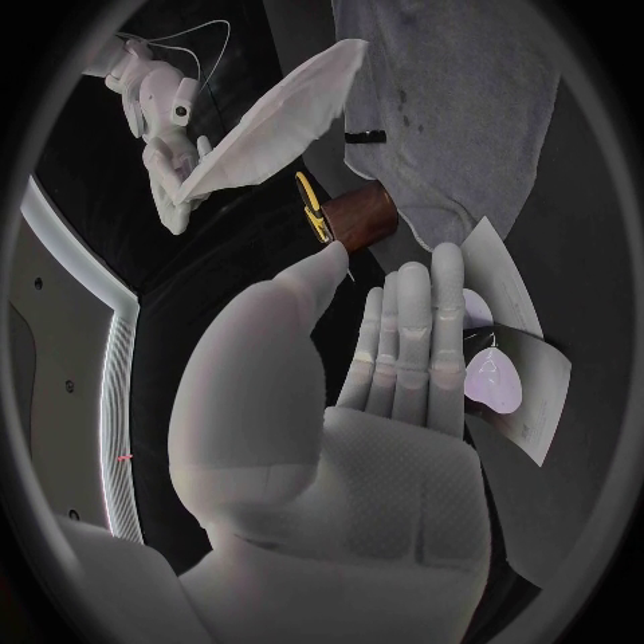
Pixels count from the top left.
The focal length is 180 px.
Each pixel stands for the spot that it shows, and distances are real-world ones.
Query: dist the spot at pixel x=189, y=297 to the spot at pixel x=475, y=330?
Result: Just about 1.233 metres.
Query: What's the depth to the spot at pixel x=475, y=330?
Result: It's 0.165 metres away.
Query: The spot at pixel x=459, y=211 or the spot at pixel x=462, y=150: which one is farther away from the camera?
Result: The more distant is the spot at pixel x=459, y=211.
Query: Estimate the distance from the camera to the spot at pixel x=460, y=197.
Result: I'd say 0.135 metres.
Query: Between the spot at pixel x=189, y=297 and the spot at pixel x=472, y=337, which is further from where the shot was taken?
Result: It's the spot at pixel x=189, y=297.
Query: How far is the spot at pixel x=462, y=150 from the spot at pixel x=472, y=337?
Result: Around 0.159 metres, point to point.
